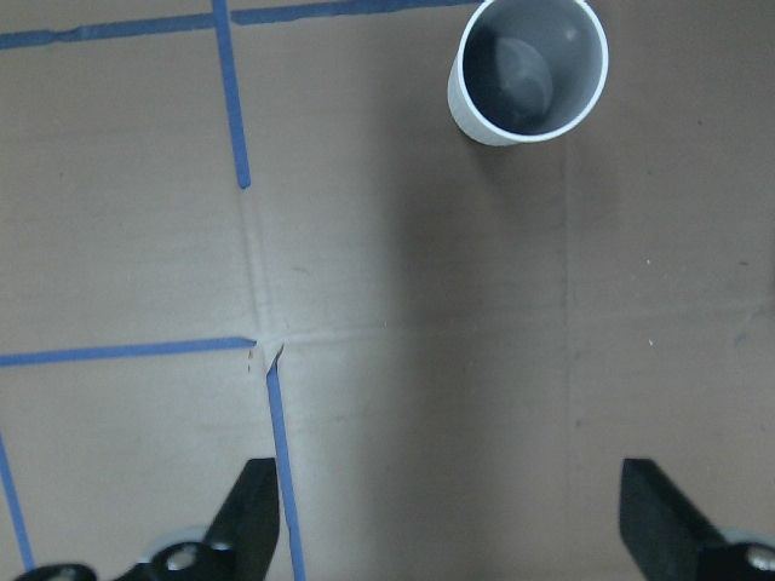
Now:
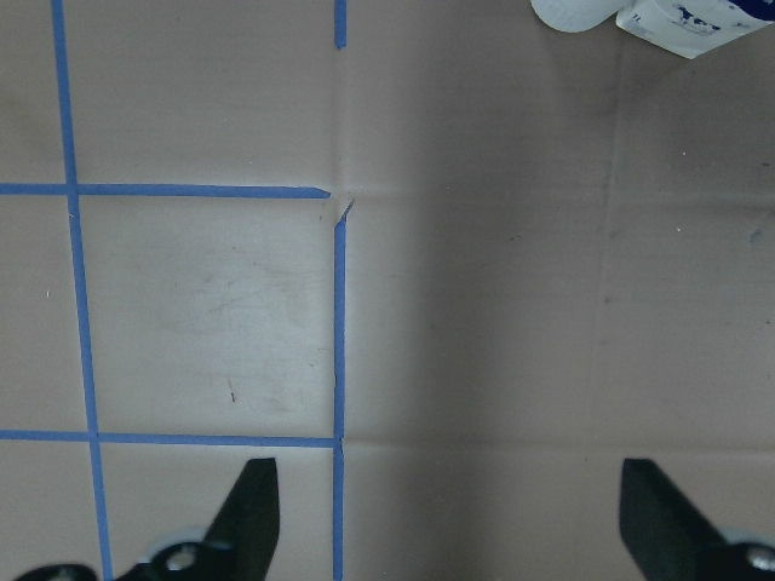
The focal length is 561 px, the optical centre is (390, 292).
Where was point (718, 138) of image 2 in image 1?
[685, 240]
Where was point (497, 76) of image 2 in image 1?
[426, 198]
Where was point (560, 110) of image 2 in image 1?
[501, 228]
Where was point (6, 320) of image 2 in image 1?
out of view
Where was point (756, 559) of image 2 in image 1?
on the gripper
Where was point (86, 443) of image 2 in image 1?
out of view
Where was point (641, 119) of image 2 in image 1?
[594, 228]
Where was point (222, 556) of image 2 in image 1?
on the gripper
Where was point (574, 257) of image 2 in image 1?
[536, 383]
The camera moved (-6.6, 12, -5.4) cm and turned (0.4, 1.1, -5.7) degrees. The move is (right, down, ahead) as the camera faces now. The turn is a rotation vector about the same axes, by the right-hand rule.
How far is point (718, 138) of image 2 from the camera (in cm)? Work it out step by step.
In image 1: (685, 240)
Lens distortion: small
Corrected for the turn = (685, 240) rotated by (-0.4, -1.1, 5.7) degrees = (675, 273)
Parallax in y = 273 − 138 = 135 px
Pixels from centre = 273 − 292 = -19 px
Depth = (focal length × move down − pixels from centre × move ahead) ÷ parallax = (561 × 12 − (-19) × (-5.4)) ÷ 135 = (6732 − 102.6) ÷ 135 = 6629.4 ÷ 135 = 49.1 cm
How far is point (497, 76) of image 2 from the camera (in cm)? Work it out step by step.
In image 1: (426, 198)
Lens distortion: small
Corrected for the turn = (426, 198) rotated by (-0.4, -1.1, 5.7) degrees = (424, 206)
Parallax in y = 206 − 76 = 130 px
Pixels from centre = 206 − 292 = -86 px
Depth = (focal length × move down − pixels from centre × move ahead) ÷ parallax = (561 × 12 − (-86) × (-5.4)) ÷ 130 = (6732 − 464.4) ÷ 130 = 6267.6 ÷ 130 = 48.2 cm
